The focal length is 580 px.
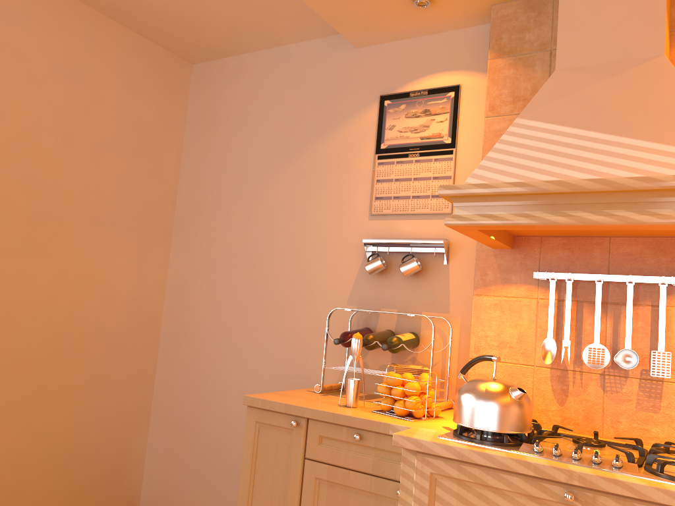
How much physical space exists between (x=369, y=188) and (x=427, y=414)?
114 cm

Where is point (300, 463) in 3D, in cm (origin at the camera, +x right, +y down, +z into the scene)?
(-14, 78, 216)

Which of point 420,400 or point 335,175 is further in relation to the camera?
point 335,175

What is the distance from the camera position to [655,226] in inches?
63.8

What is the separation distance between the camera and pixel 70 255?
298 centimetres

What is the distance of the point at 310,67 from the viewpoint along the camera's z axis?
3.17m

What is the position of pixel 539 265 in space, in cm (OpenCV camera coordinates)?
(78, 5, 225)

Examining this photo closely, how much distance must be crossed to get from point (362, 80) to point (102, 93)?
1390mm

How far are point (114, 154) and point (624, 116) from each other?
2519 mm

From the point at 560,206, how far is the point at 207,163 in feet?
7.51

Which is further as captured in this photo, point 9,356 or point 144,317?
point 144,317

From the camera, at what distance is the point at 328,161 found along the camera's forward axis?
9.91 ft

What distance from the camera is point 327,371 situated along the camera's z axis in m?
2.85

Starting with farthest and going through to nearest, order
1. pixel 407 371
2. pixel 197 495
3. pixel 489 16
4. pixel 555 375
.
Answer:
1. pixel 197 495
2. pixel 489 16
3. pixel 407 371
4. pixel 555 375

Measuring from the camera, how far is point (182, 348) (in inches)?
133

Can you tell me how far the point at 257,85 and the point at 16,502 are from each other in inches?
96.9

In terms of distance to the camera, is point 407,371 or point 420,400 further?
point 407,371

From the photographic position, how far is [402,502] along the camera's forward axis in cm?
180

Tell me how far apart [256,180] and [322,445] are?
162 centimetres

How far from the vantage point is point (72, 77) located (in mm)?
2966

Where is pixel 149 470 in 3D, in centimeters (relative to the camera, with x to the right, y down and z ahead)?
(-109, 126, 338)

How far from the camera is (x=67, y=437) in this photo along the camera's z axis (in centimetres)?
299

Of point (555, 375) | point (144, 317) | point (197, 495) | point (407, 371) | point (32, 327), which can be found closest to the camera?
point (555, 375)
